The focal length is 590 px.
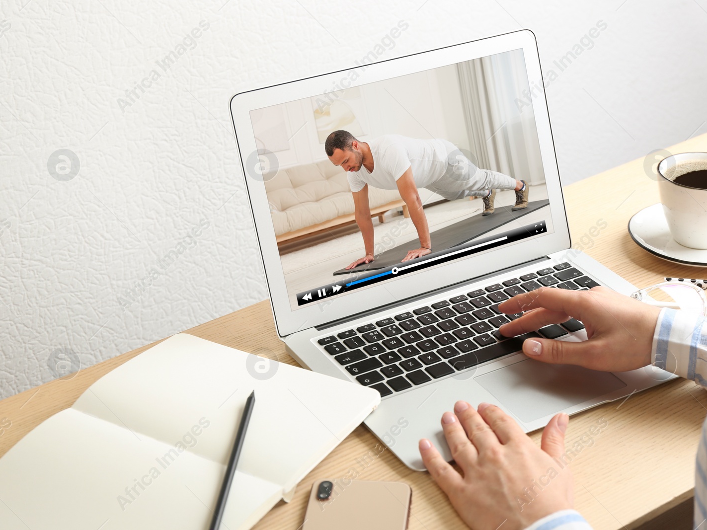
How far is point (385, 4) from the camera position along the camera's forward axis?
1.47 metres

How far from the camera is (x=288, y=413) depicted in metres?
0.60

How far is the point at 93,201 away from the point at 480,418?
111cm

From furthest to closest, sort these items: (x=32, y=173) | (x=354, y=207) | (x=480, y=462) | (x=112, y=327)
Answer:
1. (x=112, y=327)
2. (x=32, y=173)
3. (x=354, y=207)
4. (x=480, y=462)

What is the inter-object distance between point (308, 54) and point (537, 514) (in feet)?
4.06

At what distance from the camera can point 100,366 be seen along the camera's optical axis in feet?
2.47

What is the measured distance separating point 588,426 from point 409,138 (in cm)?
39

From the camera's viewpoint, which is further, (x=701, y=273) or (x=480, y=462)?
(x=701, y=273)

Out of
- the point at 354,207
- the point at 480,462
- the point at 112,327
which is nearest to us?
the point at 480,462

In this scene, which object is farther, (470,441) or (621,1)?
(621,1)

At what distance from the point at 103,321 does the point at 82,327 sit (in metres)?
0.05

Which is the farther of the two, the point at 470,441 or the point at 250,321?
the point at 250,321

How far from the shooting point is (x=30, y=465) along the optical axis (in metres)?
0.57

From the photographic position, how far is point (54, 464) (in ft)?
1.85

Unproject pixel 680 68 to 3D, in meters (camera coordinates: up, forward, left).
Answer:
(0.65, 1.91, -1.07)

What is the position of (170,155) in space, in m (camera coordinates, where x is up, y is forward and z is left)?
(0.26, 1.41, 0.44)

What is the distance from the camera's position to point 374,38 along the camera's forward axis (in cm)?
150

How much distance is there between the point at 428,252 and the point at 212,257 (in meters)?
0.93

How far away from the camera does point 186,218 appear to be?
58.8 inches

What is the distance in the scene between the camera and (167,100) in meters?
1.35

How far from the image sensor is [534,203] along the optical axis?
0.80 m

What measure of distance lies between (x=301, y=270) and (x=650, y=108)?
169 cm

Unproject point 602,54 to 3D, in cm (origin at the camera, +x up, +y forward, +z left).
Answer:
(65, 179, -76)
